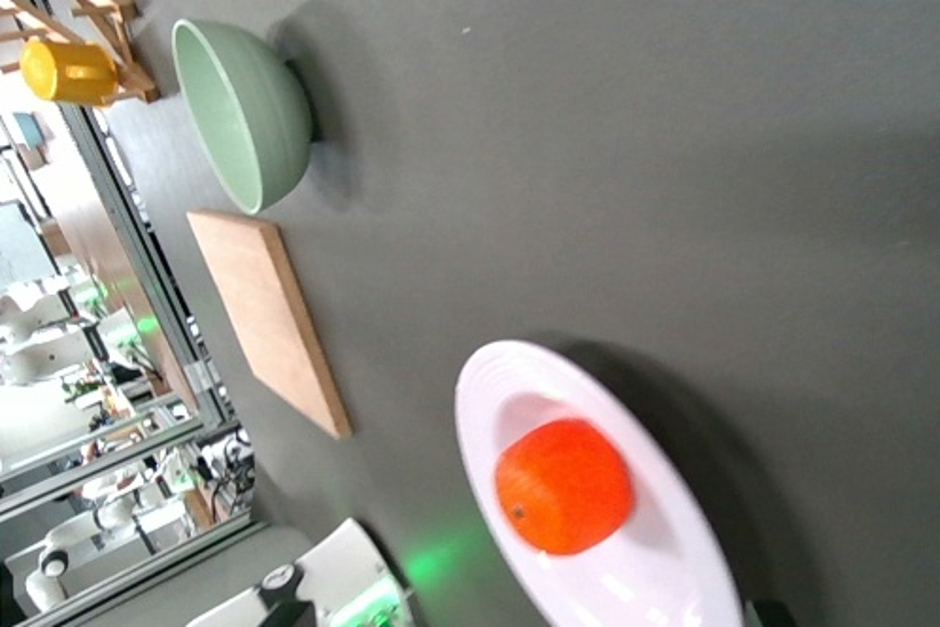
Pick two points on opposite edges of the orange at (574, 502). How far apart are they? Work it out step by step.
Real size ~ 6.4 cm
Edges: (529, 435), (600, 541)
Apparent size = sqrt((600 - 529)**2 + (541 - 435)**2) = 128 px
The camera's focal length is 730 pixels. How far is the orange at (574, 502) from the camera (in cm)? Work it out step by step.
Distance from the camera = focal length * real size / apparent size = 730 * 6.4 / 128 = 36.5 cm
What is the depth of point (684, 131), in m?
0.259
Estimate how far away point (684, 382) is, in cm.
31.5
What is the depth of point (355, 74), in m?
0.435
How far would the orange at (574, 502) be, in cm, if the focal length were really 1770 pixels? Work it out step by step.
Distance from the camera = focal length * real size / apparent size = 1770 * 6.4 / 128 = 88.5 cm
